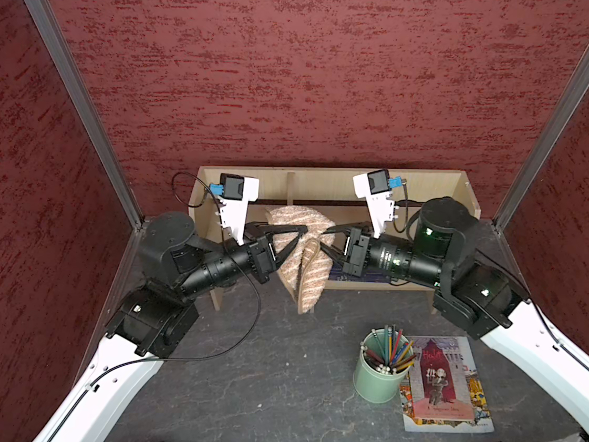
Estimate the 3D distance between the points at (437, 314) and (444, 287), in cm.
57.1
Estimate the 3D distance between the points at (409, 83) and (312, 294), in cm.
63.4
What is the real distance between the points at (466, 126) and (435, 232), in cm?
70.8
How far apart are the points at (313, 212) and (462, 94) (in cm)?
62.9
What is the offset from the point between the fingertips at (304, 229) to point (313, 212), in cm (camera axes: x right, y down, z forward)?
1.3, -2.6, -0.7
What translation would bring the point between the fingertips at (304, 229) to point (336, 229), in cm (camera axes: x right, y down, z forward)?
4.6, 0.1, -2.1
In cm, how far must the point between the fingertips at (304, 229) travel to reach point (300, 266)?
5.6
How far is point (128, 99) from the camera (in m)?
0.96
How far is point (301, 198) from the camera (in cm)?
88.0
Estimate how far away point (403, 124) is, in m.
1.00
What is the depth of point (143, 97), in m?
0.95
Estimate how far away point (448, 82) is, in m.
0.92
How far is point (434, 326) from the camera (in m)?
1.00
